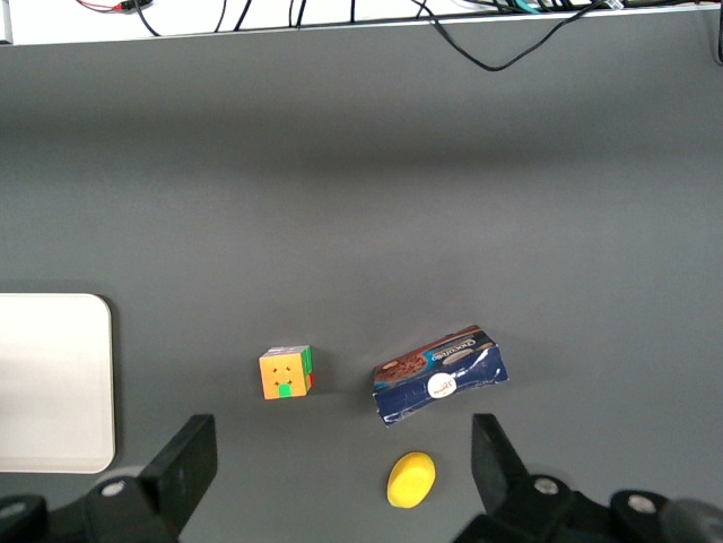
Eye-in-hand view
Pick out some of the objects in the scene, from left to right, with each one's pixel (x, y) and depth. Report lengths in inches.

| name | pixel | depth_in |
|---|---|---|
| Rubik's cube | [286, 372] | 22.4 |
| blue cookie box | [395, 403] | 20.8 |
| yellow lemon | [412, 476] | 23.8 |

